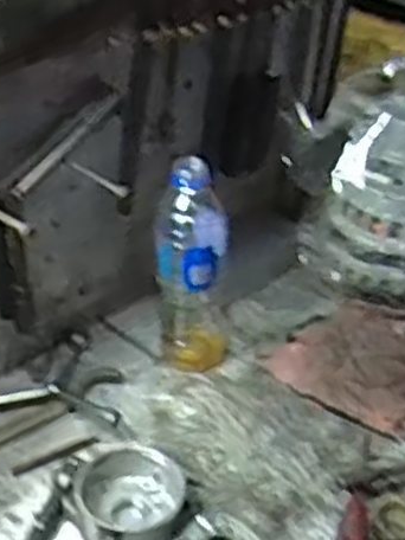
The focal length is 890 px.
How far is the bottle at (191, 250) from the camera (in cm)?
80.7
